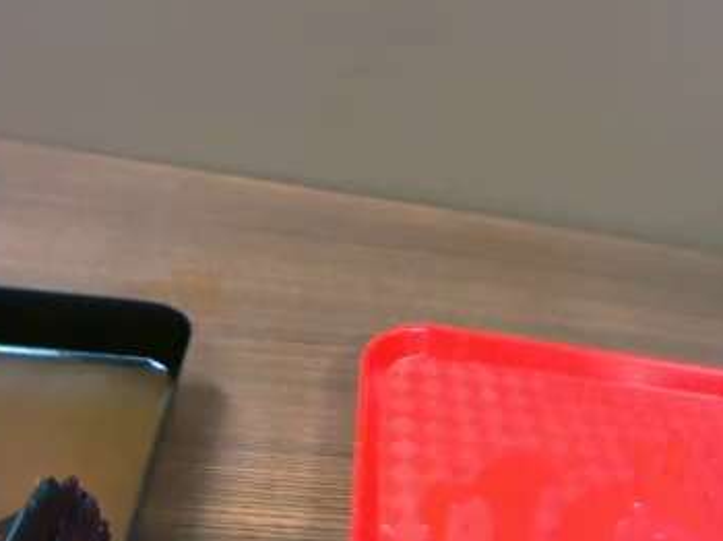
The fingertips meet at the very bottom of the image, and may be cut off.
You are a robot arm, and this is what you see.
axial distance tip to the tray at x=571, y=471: 20.9 cm
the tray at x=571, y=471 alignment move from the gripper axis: right: 7.2 cm / down: 17.6 cm
